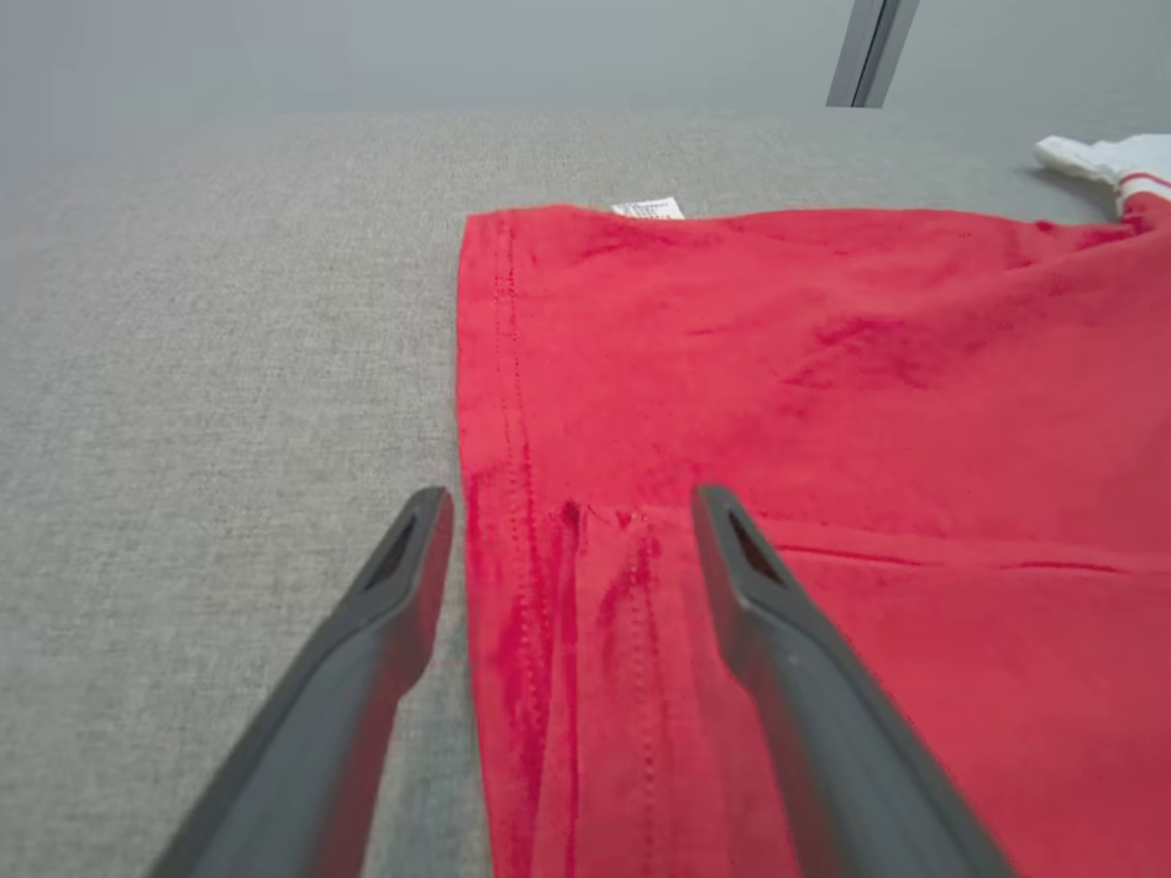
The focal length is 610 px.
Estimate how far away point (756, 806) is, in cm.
10.5
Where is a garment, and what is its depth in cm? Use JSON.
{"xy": [1029, 419], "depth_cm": 16.7}
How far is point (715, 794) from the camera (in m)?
0.106
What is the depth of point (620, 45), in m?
0.577
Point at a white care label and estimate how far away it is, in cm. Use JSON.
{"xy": [662, 209], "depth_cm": 23.7}
